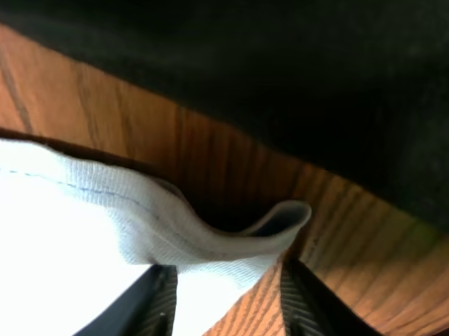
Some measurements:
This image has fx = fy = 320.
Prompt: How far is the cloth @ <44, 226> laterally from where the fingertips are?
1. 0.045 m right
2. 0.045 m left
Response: 2

